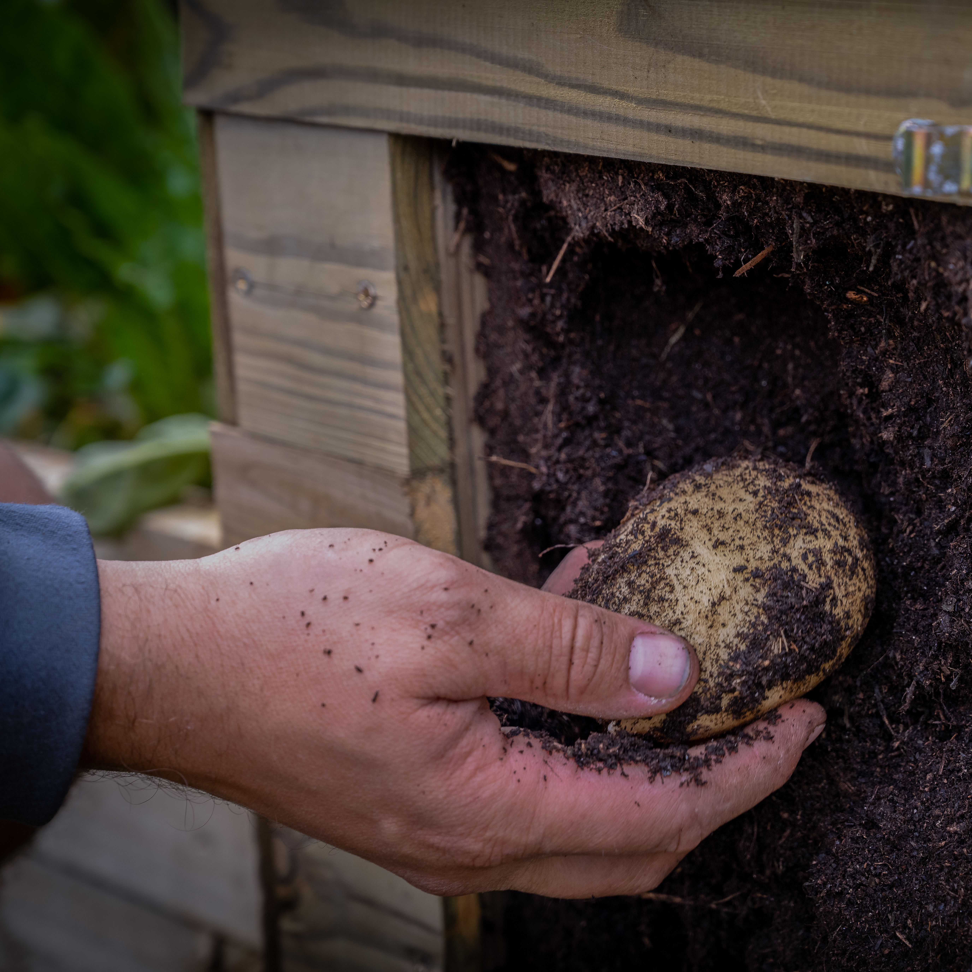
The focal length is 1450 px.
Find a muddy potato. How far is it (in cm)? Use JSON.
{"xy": [739, 584], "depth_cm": 42.0}
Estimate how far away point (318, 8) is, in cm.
48.7
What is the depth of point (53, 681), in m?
0.388
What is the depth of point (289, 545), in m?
0.412
